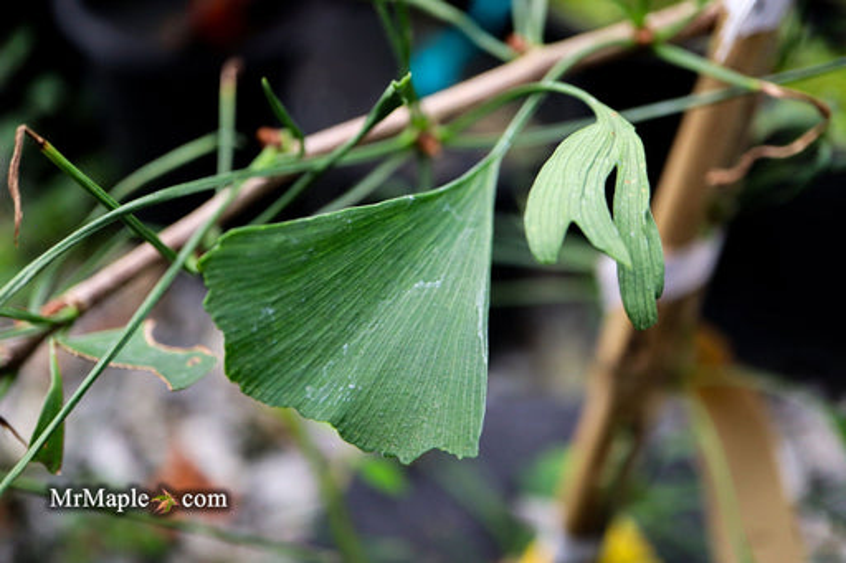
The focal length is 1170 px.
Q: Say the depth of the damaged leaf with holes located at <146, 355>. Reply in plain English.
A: It's 23.3 centimetres away.
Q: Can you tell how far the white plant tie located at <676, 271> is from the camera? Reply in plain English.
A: Approximately 32.8 centimetres.
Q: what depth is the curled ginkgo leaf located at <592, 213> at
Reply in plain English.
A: The curled ginkgo leaf located at <592, 213> sits about 19.3 centimetres away.
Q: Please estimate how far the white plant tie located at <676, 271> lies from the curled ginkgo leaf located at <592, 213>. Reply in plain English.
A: About 14.1 centimetres, straight-line.
